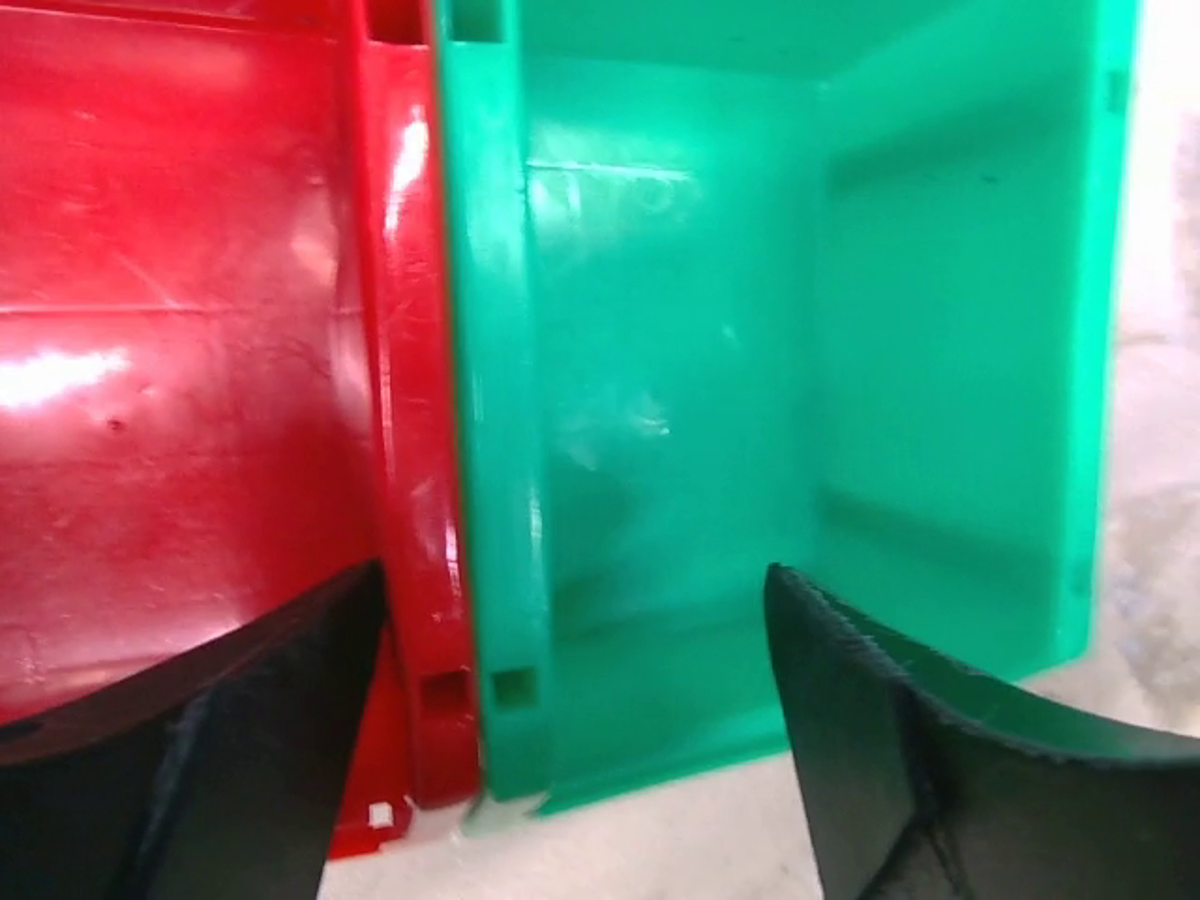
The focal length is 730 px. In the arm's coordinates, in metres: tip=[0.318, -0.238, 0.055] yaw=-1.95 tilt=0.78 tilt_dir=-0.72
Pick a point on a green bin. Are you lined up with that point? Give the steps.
Green bin: at (749, 338)
Spot straight below the gripper: (531, 536)
Error right in the image ≈ 0.059 m
Error up in the image ≈ 0.050 m
Image right, in the arm's axes = (cos(yaw), sin(yaw)) = (cos(-1.95), sin(-1.95)) = (-0.370, -0.929)
Image up, in the arm's axes = (-sin(yaw), cos(yaw)) = (0.929, -0.370)
Move = error right * image right + error up * image up = 0.059 * (-0.370, -0.929) + 0.050 * (0.929, -0.370) = (0.025, -0.073) m
Goal = tip + move = (0.318, -0.238) + (0.025, -0.073) = (0.343, -0.311) m
Distance to move = sqrt(0.025^2 + (-0.073)^2) = 0.077 m
Lined up (within 0.02 m)? 0.077 >= 0.02, so no
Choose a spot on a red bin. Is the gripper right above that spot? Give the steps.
Red bin: at (190, 338)
Spot straight below the gripper: (531, 536)
Error right in the image ≈ -0.074 m
Error up in the image ≈ 0.047 m
Image right, in the arm's axes = (cos(yaw), sin(yaw)) = (cos(-1.95), sin(-1.95)) = (-0.370, -0.929)
Image up, in the arm's axes = (-sin(yaw), cos(yaw)) = (0.929, -0.370)
Move = error right * image right + error up * image up = -0.074 * (-0.370, -0.929) + 0.047 * (0.929, -0.370) = (0.071, 0.051) m
Goal = tip + move = (0.318, -0.238) + (0.071, 0.051) = (0.389, -0.187) m
Distance to move = sqrt(0.071^2 + 0.051^2) = 0.087 m
Lined up (within 0.02 m)? 0.087 >= 0.02, so no
